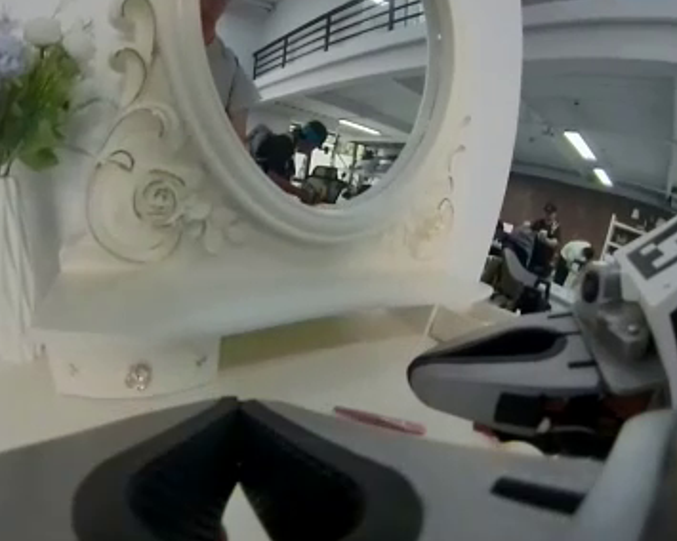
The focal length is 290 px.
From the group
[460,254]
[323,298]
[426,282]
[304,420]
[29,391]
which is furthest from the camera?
[460,254]

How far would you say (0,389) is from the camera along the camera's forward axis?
5.70 inches

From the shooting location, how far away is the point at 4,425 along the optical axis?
0.123m

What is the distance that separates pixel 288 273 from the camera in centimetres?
42.5

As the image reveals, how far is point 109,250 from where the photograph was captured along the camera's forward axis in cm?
25.1

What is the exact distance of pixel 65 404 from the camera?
0.178 meters

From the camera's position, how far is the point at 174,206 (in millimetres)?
277

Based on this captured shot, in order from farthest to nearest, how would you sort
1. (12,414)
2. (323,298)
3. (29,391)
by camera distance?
(323,298) → (29,391) → (12,414)

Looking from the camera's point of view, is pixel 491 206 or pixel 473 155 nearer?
pixel 473 155

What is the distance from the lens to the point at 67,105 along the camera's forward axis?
0.174 m

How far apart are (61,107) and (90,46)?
6.9 cm

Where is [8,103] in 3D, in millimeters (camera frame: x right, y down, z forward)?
(-247, -138, 106)

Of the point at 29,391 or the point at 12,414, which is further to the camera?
the point at 29,391

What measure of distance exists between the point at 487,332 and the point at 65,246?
40.3 cm

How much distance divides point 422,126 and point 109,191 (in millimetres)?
540

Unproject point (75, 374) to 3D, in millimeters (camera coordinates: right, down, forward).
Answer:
(-229, 102, 180)

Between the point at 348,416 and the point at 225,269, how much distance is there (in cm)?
23.5

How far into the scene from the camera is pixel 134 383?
20.8 cm

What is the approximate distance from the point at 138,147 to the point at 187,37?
133 mm

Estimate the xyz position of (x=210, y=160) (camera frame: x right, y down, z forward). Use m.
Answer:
(-0.139, -0.127, 0.290)

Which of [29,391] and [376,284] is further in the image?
[376,284]

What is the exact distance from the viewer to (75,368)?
17.9cm

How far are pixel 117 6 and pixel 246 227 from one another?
302 mm
